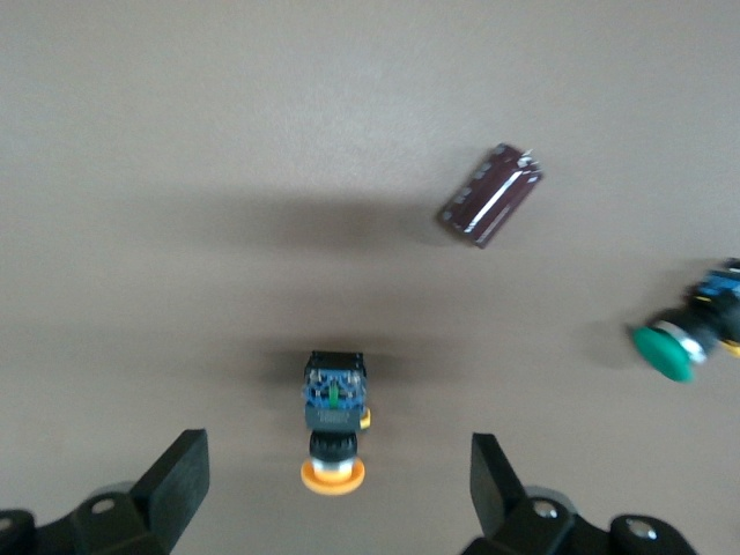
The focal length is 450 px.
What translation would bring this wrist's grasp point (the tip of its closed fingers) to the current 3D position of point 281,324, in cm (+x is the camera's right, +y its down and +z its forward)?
(-4.5, -3.2, 11.2)

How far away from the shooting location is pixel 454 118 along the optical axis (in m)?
0.250

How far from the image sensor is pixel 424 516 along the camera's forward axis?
0.310 meters

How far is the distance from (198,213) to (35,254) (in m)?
0.101

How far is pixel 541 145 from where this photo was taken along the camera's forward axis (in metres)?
0.254

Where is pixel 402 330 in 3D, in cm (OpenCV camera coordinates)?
(1.9, 3.1, 27.8)

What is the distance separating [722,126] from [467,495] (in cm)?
27.7

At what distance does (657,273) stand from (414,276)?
15.0 cm

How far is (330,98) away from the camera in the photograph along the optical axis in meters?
0.246

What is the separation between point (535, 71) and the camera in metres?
0.245

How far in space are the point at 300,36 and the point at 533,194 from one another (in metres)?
0.157

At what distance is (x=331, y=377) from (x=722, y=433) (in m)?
0.268

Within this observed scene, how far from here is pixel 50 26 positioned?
235 millimetres

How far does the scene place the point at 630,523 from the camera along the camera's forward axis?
98mm

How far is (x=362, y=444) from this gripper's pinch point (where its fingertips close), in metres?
0.141

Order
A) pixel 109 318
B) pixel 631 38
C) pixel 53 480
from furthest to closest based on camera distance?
pixel 53 480, pixel 109 318, pixel 631 38

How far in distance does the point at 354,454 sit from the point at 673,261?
227mm

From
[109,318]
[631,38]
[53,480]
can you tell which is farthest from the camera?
[53,480]

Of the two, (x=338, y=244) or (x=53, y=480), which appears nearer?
(x=338, y=244)

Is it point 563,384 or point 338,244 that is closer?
point 338,244

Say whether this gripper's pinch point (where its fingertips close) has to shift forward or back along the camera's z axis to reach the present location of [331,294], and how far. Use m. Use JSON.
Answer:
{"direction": "forward", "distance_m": 0.108}

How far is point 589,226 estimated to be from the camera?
265 millimetres

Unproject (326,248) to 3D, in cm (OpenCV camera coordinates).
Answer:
(-2.7, -1.8, 26.5)

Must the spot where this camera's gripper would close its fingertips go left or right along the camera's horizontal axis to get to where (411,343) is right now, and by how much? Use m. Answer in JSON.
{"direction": "right", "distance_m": 0.035}

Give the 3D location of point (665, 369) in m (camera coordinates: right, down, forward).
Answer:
(0.175, 0.054, 0.266)

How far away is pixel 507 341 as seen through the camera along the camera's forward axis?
28.1 cm

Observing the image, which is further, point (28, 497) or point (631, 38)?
point (28, 497)
